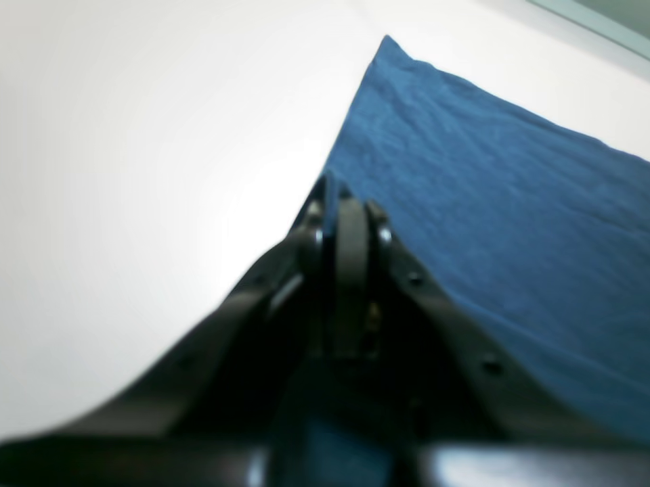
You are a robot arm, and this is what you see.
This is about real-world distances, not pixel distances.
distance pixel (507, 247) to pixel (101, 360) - 25.4 cm
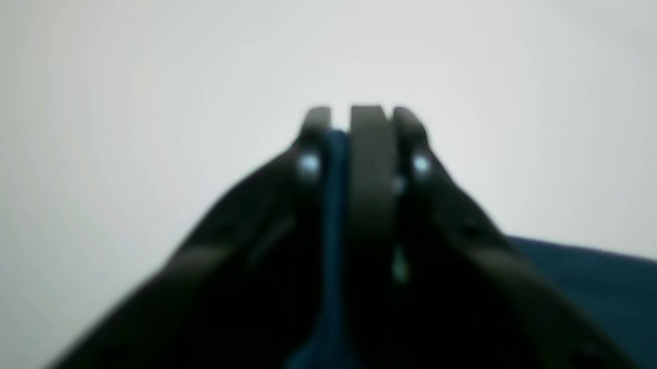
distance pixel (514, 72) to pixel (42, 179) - 20.3 cm
